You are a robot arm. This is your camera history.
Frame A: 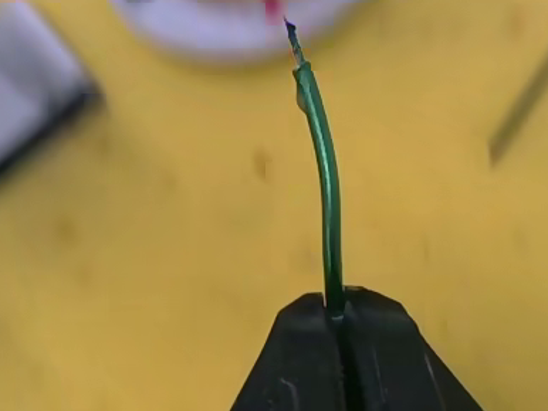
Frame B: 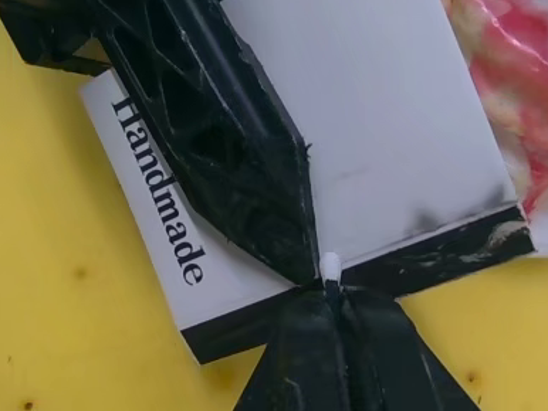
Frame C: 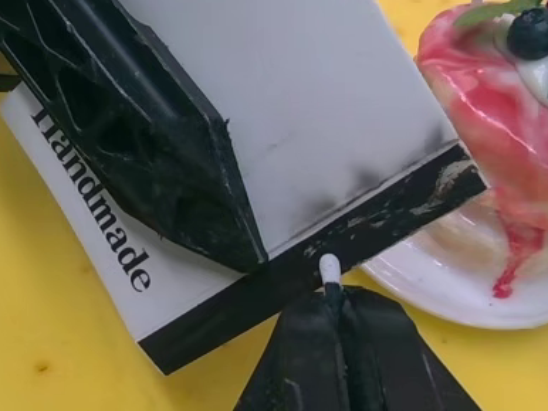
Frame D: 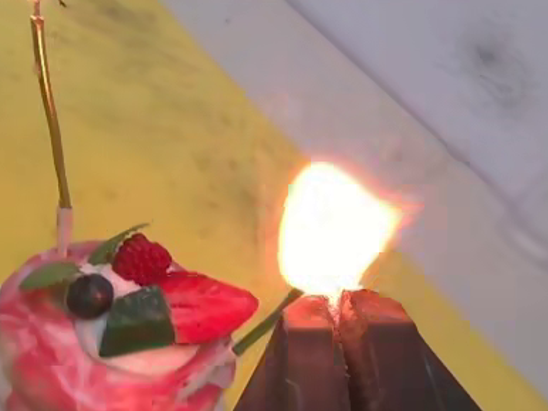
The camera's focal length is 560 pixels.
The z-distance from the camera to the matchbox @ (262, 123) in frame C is 11.0 centimeters.
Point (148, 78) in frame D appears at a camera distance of 45.0 centimeters.
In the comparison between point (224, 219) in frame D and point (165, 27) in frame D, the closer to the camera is point (224, 219) in frame D.
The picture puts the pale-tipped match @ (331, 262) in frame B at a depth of 11.3 centimeters.
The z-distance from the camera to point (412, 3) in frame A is 22.1 centimeters.
